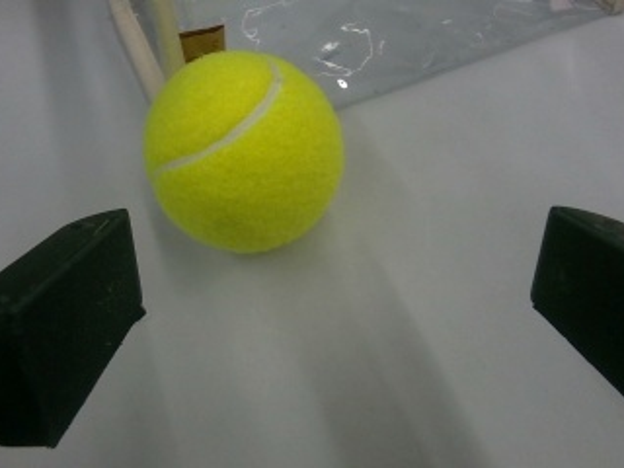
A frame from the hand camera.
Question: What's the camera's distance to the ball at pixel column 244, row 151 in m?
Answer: ~0.116 m.

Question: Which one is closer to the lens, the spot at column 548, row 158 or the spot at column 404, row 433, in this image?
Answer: The spot at column 404, row 433.

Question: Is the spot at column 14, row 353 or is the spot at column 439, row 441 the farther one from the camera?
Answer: The spot at column 439, row 441.

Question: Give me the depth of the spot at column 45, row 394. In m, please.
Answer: ~0.061 m.

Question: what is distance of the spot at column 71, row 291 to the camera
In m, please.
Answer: ~0.068 m.

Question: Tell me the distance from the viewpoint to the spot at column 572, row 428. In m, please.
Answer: ~0.133 m.

